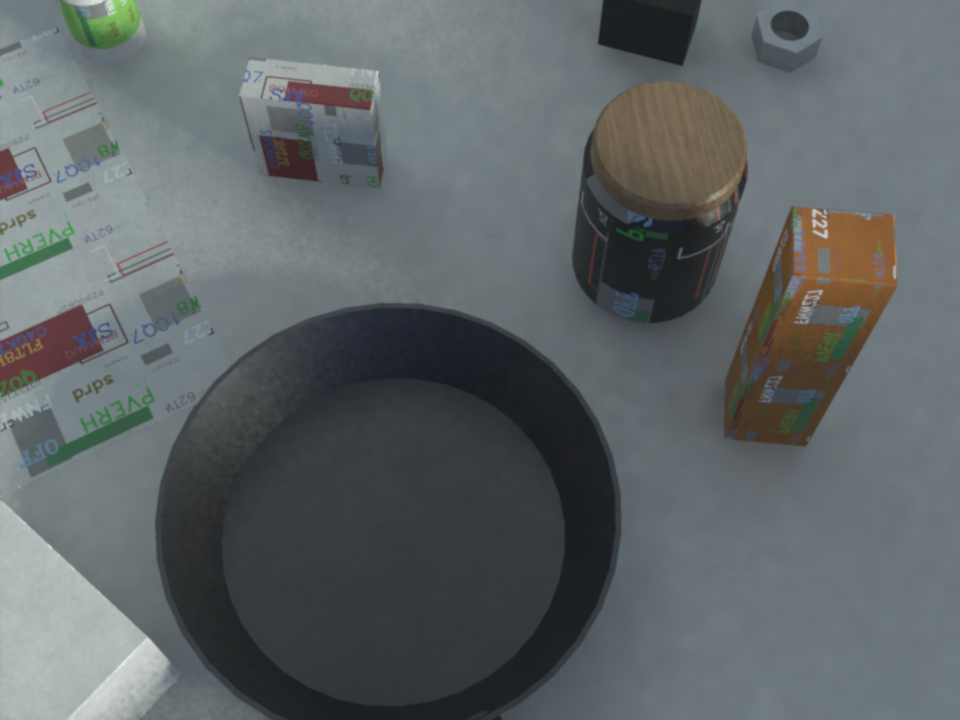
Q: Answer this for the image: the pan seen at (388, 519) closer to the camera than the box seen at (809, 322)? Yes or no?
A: No.
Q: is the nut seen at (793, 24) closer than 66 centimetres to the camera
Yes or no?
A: No.
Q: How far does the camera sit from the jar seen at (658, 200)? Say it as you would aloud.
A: Sixty-seven centimetres.
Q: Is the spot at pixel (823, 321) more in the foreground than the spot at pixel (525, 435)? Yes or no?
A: Yes.
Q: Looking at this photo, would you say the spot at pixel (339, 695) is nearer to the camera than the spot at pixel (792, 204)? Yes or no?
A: Yes.
